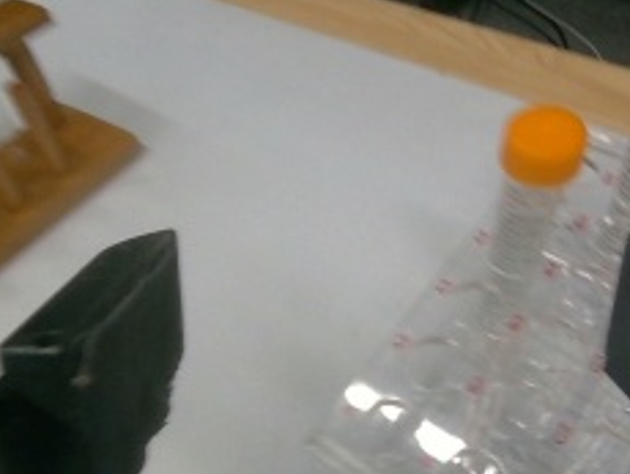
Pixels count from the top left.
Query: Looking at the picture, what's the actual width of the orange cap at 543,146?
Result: ~2.0 centimetres
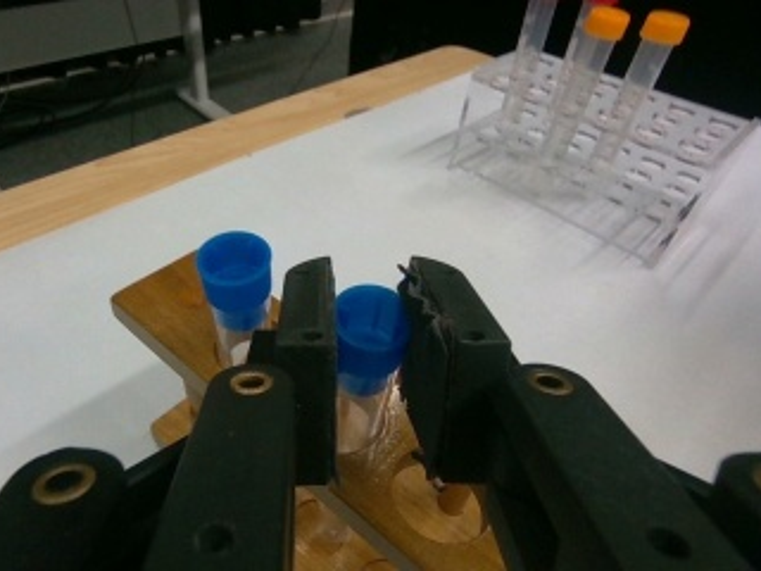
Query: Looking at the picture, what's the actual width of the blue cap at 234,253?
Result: ~1.5 centimetres
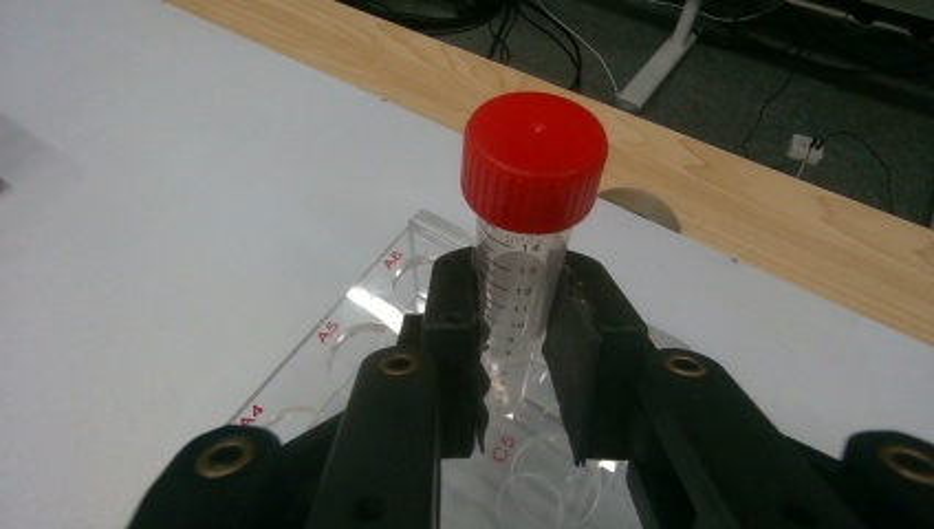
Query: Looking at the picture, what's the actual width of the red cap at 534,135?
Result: ~1.7 centimetres
